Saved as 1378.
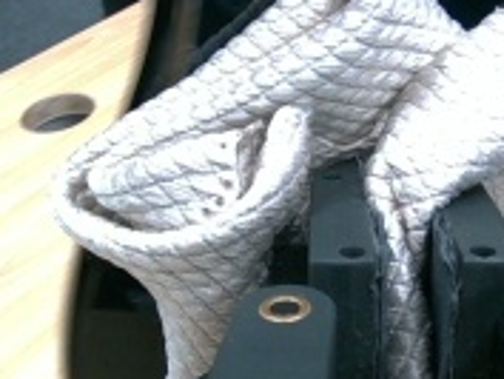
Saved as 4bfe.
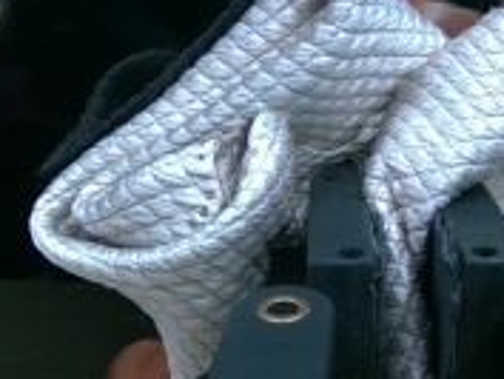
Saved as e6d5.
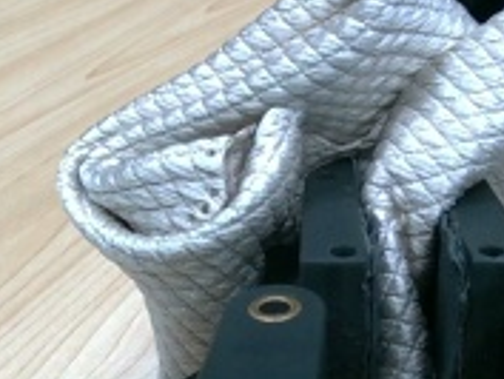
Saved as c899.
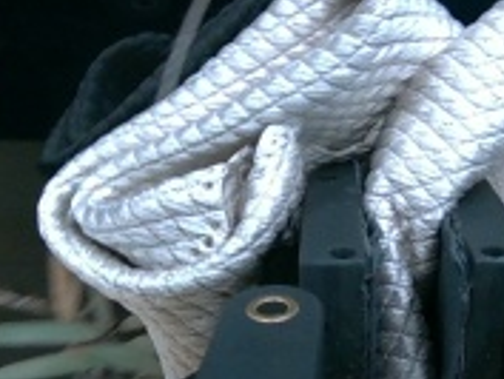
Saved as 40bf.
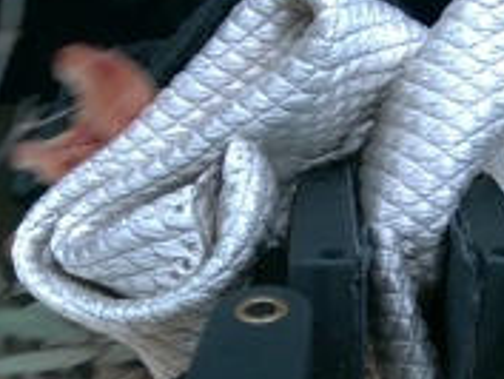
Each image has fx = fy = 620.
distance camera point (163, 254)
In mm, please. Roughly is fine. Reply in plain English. The camera is 97mm from point (163, 254).
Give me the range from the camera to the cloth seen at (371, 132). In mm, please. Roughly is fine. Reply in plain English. Close to 99mm.
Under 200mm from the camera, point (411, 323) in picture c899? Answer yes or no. yes
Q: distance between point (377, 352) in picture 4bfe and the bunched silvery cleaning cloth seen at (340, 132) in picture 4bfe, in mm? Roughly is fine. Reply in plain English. Somewhere around 38mm.
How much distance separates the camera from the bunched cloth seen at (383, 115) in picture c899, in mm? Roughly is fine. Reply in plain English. Close to 99mm.
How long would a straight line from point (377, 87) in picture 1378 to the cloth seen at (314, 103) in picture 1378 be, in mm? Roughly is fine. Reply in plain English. It's about 11mm.
